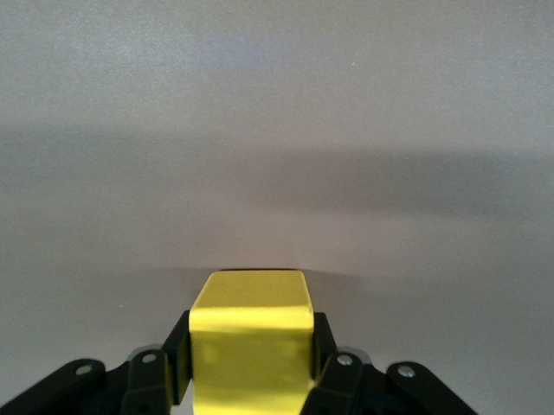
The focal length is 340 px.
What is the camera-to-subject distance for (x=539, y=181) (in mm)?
161

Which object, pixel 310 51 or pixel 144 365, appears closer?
pixel 144 365

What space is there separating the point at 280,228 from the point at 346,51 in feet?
0.295

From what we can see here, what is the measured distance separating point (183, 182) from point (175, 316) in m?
0.079

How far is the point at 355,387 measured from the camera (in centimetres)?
10.0

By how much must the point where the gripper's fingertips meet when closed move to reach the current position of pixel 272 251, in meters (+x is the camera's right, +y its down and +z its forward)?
(0.007, -0.037, 0.014)

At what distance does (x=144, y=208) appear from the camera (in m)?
0.175

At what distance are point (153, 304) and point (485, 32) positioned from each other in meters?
0.214

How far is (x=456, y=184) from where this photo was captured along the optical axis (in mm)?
164

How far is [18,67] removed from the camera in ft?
0.520

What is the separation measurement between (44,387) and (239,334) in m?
0.065

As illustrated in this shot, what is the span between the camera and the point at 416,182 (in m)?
0.164

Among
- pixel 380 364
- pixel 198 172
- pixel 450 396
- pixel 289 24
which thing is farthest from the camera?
pixel 380 364

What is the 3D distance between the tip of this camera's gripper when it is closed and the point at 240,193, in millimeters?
69

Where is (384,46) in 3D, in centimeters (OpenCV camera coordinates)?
(4.7, -7.2, 14.8)

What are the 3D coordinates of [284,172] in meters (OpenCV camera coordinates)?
(0.003, -0.018, 0.166)

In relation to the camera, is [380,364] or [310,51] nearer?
[310,51]

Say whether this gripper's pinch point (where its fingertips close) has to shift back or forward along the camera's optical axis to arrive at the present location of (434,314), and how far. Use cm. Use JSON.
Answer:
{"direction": "forward", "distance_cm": 2.0}

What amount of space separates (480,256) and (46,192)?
231 millimetres

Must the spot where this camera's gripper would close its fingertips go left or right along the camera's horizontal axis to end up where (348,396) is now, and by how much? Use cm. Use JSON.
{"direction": "right", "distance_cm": 3.0}

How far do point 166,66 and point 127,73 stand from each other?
0.019 metres

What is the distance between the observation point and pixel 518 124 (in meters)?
0.154

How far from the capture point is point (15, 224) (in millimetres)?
181

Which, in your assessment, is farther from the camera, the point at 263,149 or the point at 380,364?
the point at 380,364

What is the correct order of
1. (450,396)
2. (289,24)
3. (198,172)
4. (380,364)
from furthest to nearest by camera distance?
(380,364)
(198,172)
(289,24)
(450,396)

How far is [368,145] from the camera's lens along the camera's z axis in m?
0.161

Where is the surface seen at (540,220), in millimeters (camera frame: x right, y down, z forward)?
(131, 6, 167)
